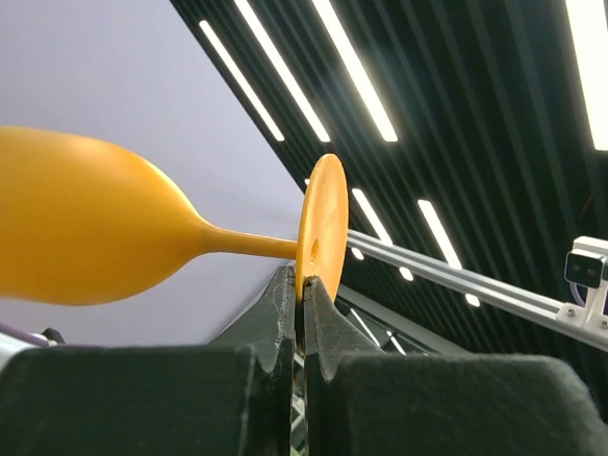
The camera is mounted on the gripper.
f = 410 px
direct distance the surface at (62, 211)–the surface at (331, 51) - 2.51 m
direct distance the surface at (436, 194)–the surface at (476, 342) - 2.00 m
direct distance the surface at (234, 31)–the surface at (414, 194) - 1.79 m
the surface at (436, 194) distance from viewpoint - 2.68 m
